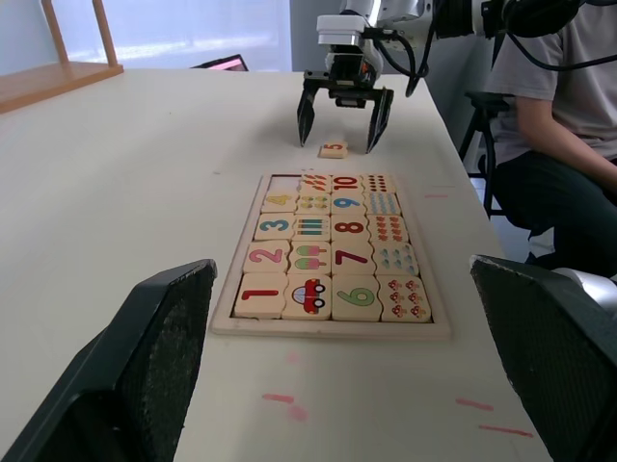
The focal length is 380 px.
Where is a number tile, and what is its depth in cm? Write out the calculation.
Location: (357, 302)
Edge pixels: (333, 297), (378, 298)
Apparent span = √((378 - 333)² + (298 - 297)²) = 45 px
Real span ≈ 2.6 cm
Distance = focal length × real span / apparent span = 380 × 2.6 / 45 = 22.0 cm
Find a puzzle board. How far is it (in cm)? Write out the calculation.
Location: (331, 262)
Edge pixels: (235, 252), (427, 258)
Apparent span = √((427 - 235)² + (258 - 252)²) = 192 px
Real span ≈ 13.1 cm
Distance = focal length × real span / apparent span = 380 × 13.1 / 192 = 25.9 cm
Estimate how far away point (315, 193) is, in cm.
32.9
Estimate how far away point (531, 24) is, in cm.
35.7
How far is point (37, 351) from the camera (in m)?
0.193
